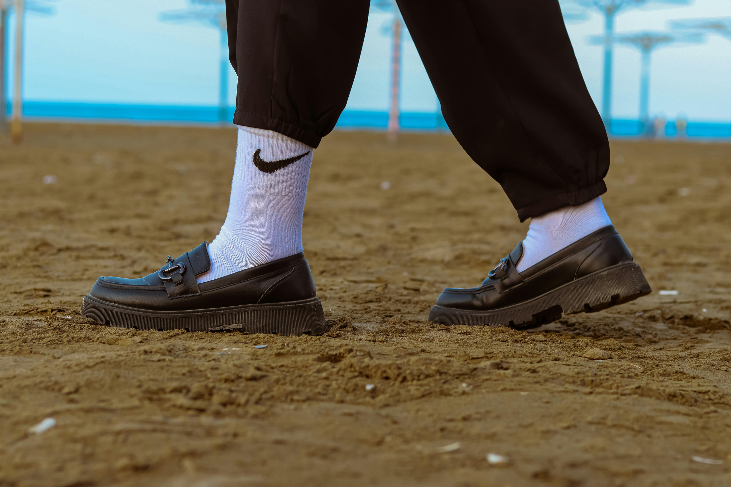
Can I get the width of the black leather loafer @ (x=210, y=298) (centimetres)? 10.1 cm
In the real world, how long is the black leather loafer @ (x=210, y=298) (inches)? 10.5 in
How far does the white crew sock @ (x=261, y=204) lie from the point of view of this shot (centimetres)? 116.4 cm
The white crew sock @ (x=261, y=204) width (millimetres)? 83 mm
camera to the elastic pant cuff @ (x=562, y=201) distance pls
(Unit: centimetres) 118.7 cm
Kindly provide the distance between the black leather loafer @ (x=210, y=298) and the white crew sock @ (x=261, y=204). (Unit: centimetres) 12.2 cm
